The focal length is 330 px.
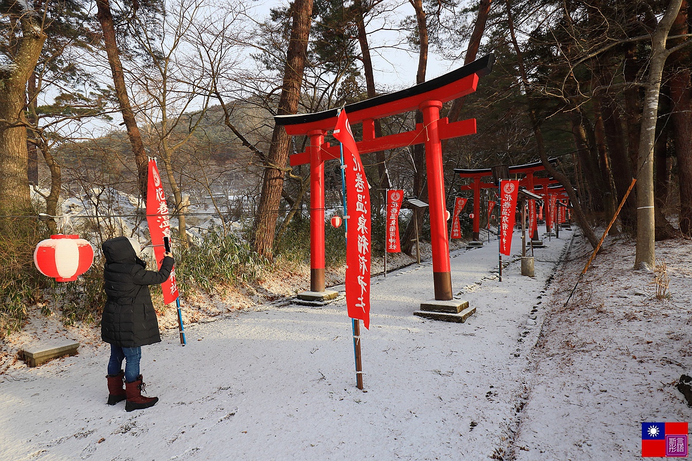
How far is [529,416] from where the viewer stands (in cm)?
279

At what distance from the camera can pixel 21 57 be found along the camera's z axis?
611 cm

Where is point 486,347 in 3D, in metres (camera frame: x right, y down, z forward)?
(1.80, 1.50, 4.28)

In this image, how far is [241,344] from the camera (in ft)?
15.1

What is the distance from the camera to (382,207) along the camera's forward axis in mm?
16109

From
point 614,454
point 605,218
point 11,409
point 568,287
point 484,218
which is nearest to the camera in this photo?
point 614,454

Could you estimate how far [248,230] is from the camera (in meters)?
8.93

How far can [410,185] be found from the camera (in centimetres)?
2586

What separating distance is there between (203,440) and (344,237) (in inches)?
393

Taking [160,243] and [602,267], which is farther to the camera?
[602,267]

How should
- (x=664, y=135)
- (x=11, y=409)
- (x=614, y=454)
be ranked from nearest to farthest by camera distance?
1. (x=614, y=454)
2. (x=11, y=409)
3. (x=664, y=135)

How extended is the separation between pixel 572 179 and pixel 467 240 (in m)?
12.8

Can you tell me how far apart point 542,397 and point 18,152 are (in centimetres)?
893

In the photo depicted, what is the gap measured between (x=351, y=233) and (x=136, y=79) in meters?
7.40

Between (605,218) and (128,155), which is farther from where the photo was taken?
(605,218)

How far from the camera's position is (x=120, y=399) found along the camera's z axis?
3145 millimetres

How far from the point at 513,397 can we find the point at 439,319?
7.69ft

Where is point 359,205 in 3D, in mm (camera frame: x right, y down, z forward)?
(136, -253, 3367)

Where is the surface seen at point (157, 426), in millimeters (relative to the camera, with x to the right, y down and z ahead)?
(-1556, 1613, 2756)

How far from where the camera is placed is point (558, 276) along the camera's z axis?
29.8ft

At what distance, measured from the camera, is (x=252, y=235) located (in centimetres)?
835

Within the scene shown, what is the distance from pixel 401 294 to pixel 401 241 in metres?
7.28

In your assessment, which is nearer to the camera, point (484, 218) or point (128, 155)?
point (128, 155)
